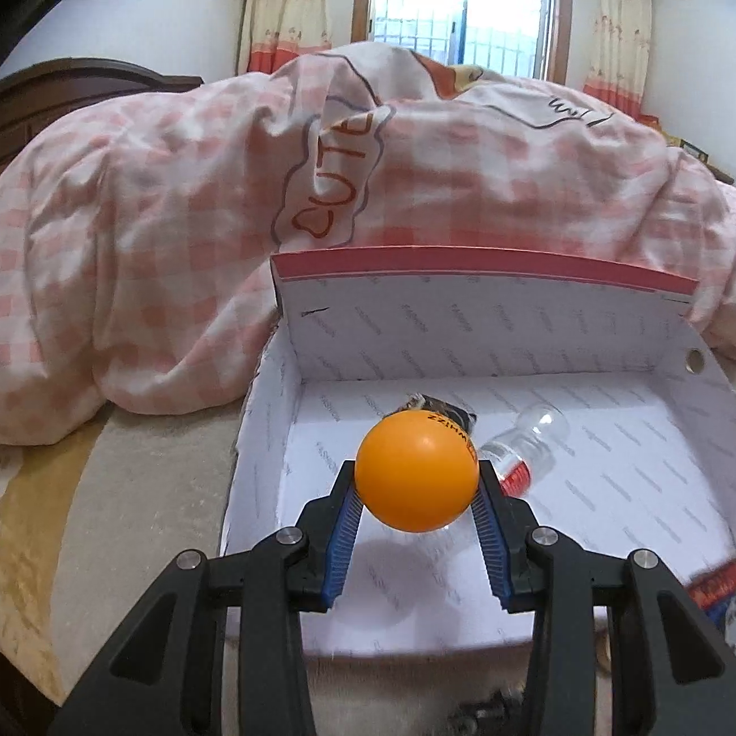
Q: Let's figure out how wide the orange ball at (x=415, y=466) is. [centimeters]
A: 3.6 cm
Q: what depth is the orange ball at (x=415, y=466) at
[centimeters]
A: 8.9 cm
